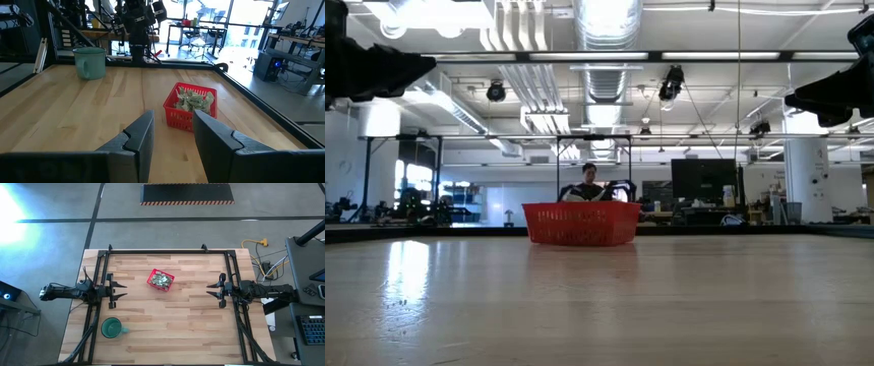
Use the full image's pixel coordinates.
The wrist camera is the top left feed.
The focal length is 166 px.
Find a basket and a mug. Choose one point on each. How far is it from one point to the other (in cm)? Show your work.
Basket: pixel (179, 118), depth ≈ 35.7 cm
Mug: pixel (90, 62), depth ≈ 54.9 cm
Offset in the image plane ≈ 31.5 cm
Depth offset = 54.9 − 35.7 = 19.2 cm
Straight-line distance = √(offset in the image plane² + depth offset²) = √(31.5² + 19.2²) = 36.9 cm
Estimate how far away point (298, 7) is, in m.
3.292
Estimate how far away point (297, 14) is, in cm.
330.6
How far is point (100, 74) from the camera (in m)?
0.595
